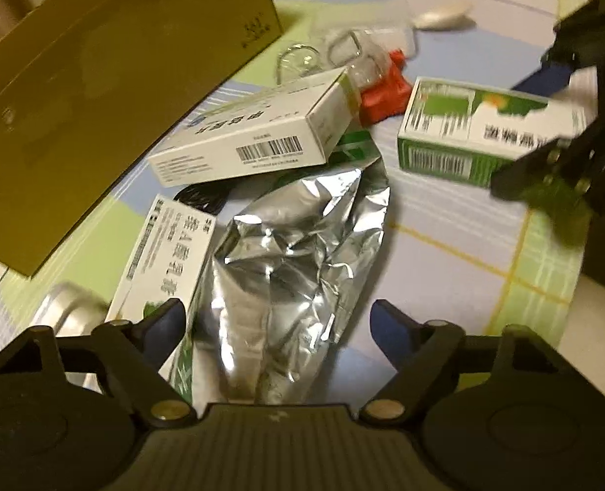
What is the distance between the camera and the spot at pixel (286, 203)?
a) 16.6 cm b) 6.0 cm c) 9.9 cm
a
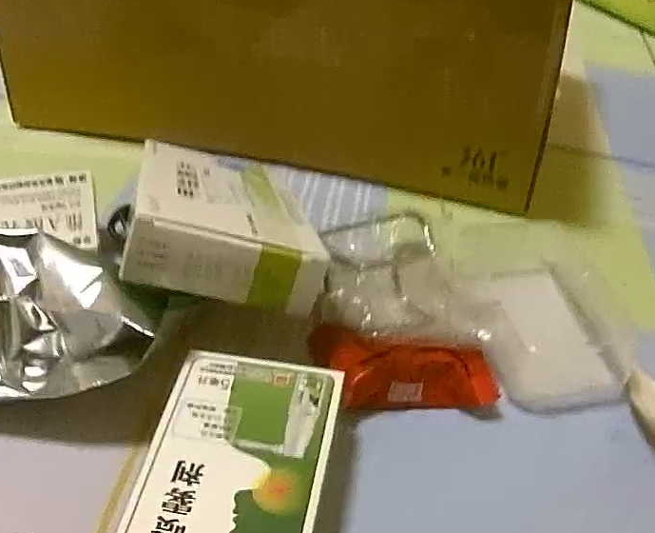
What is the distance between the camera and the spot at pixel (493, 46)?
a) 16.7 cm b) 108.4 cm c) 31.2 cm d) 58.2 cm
c
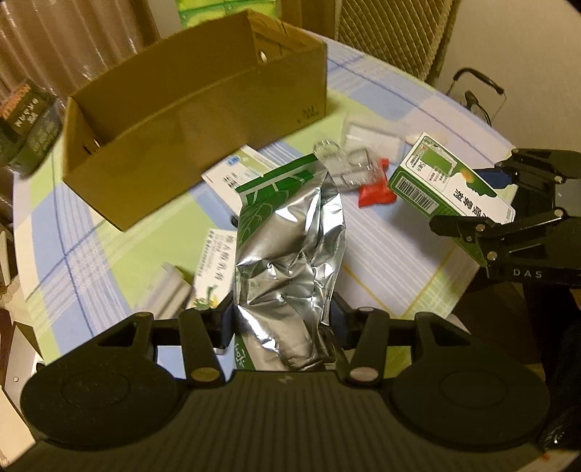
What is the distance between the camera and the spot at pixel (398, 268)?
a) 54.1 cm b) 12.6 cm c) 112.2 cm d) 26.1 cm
d
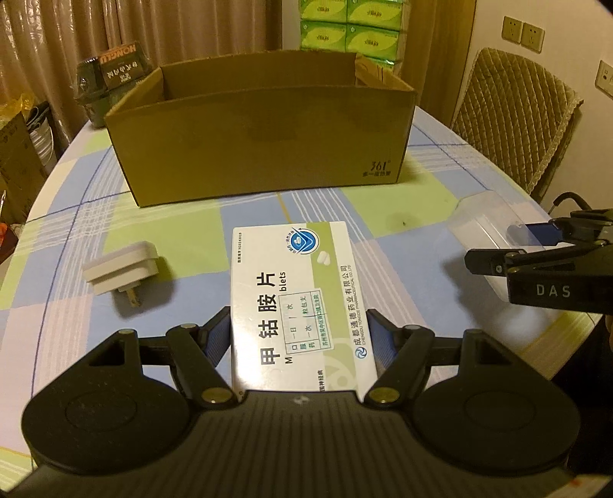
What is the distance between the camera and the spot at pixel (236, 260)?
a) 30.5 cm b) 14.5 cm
b
